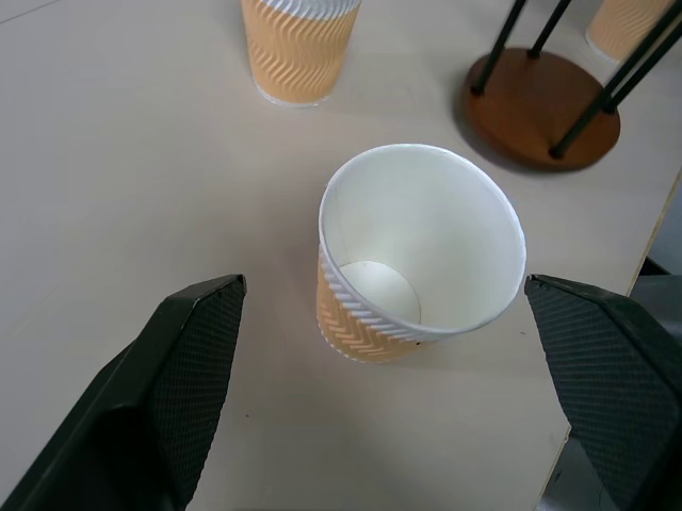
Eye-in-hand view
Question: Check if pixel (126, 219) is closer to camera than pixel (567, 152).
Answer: yes

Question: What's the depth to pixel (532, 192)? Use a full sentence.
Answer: Looking through the camera, pixel (532, 192) is about 27.2 cm away.

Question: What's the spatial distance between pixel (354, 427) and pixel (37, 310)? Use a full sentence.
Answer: The direct distance between pixel (354, 427) and pixel (37, 310) works out to 15.7 cm.

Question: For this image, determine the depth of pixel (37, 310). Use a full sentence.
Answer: The camera is separated from pixel (37, 310) by 19.5 cm.

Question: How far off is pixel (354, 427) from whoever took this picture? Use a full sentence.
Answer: From the viewpoint of this photo, pixel (354, 427) is 19.0 cm away.

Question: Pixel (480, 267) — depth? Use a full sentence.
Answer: Looking through the camera, pixel (480, 267) is about 16.3 cm away.

